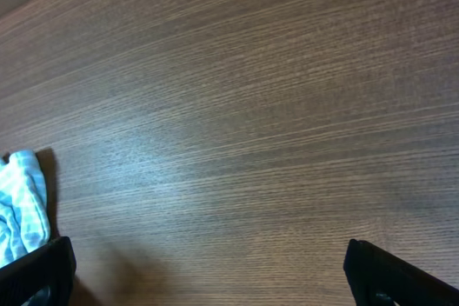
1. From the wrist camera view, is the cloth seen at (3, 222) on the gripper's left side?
Yes.
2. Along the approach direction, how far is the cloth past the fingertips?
~17.1 centimetres.
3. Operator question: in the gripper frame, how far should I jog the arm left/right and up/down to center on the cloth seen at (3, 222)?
Left: 23.3 centimetres / down: 12.8 centimetres.
